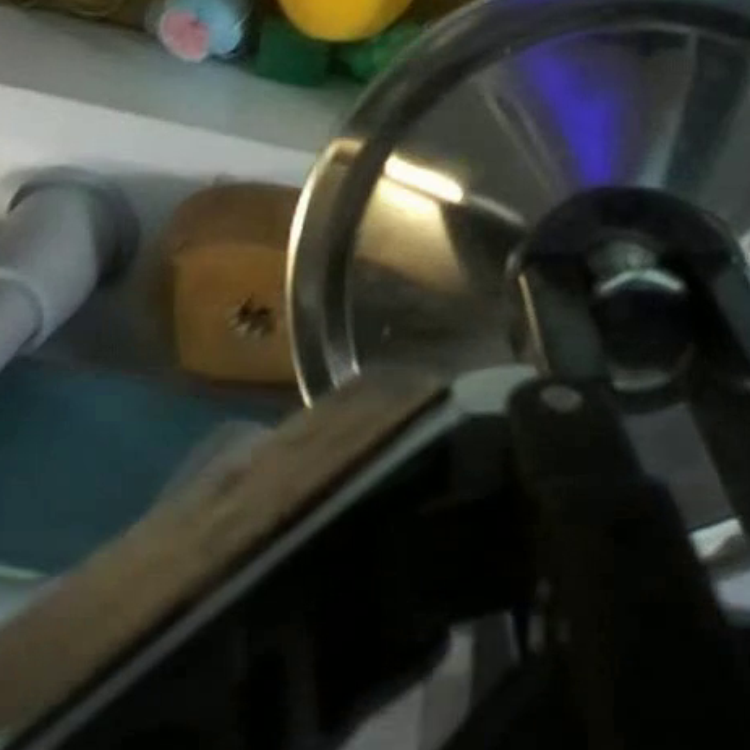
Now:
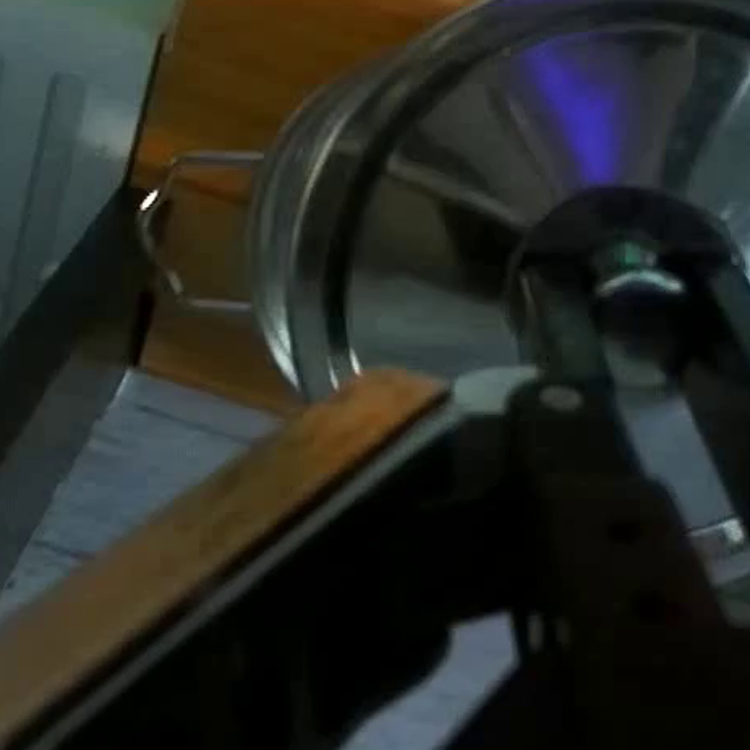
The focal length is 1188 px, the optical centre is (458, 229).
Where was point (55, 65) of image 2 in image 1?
hidden
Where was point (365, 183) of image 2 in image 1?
moved
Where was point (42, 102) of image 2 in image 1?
hidden
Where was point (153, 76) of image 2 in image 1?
hidden
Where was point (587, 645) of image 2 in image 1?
on the gripper
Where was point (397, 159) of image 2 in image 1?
moved
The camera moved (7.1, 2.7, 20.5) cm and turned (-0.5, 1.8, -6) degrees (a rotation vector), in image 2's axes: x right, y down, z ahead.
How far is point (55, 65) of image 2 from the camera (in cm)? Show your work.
In image 1: hidden, so can't triangulate
Depth: about 26.1 cm
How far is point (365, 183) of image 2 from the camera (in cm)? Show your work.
In image 1: it moved, so can't triangulate
Depth: about 17.9 cm
